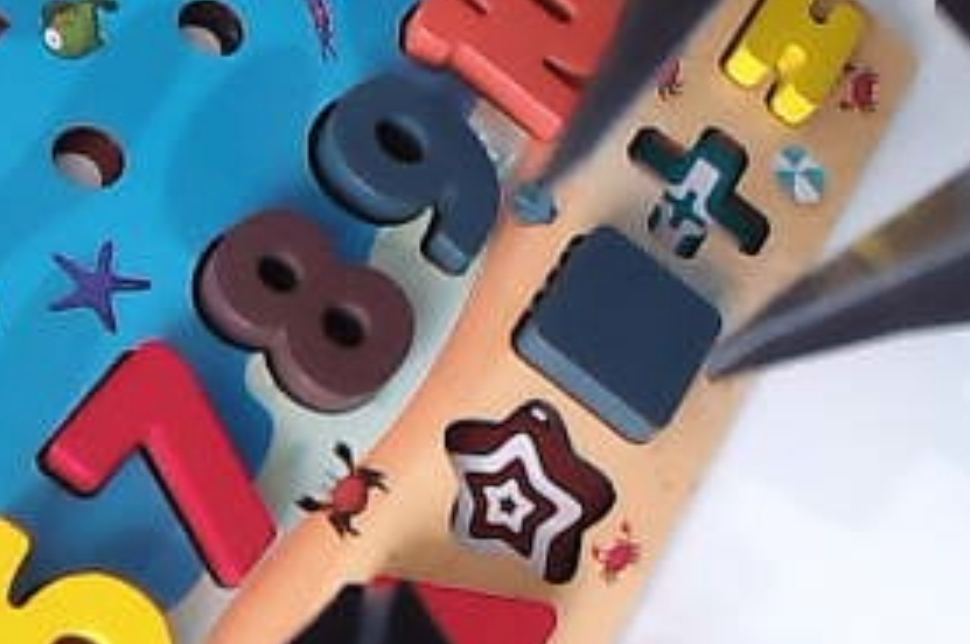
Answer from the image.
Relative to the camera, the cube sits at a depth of 328 mm.
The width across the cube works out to 37 mm.
